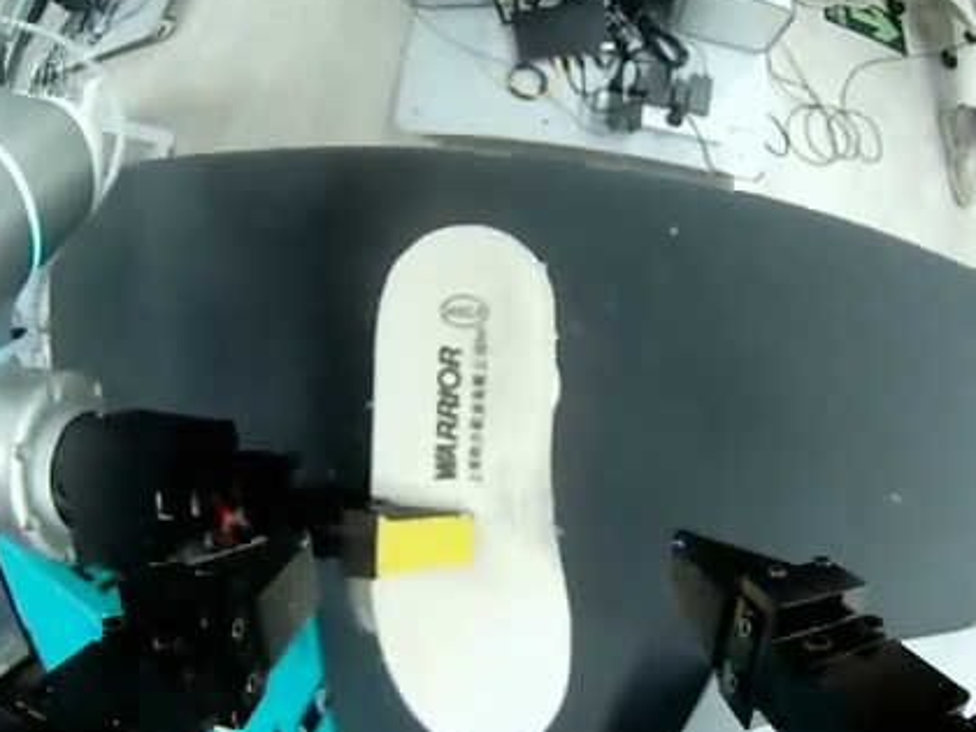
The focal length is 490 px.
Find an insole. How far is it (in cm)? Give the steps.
Location: (463, 477)
Endpoints: (372, 495), (551, 486)
Span in pixels = √((551 − 372)² + (495 − 486)²) = 179 px
True span ≈ 7.0 cm
Depth = focal length × true span / span in pixels = 490 × 7.0 / 179 = 19.2 cm
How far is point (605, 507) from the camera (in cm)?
35.1
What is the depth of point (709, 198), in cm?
29.9
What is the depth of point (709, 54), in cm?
81.3
